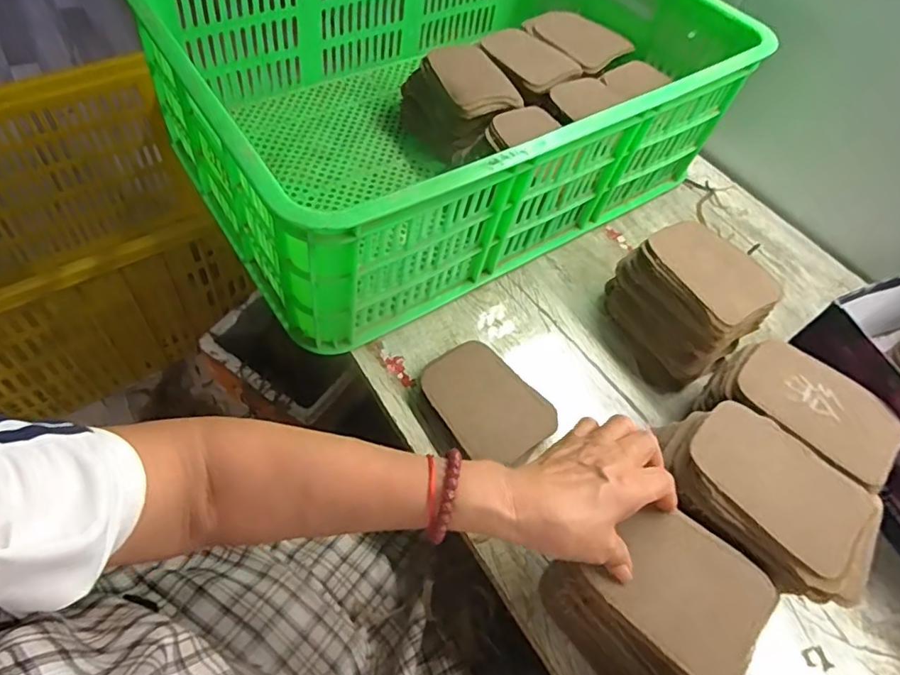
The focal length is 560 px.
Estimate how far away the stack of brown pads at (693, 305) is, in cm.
58.1
